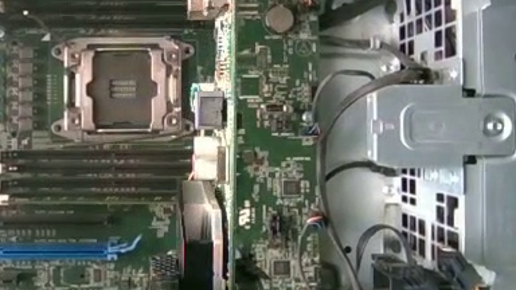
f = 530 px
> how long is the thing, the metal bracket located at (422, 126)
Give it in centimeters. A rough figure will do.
The physical length of the metal bracket located at (422, 126) comes to roughly 9 centimeters.
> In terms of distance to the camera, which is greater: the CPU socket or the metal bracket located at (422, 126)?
Between the CPU socket and the metal bracket located at (422, 126), the object deeper in the scene is the CPU socket.
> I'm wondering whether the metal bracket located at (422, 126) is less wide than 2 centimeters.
No
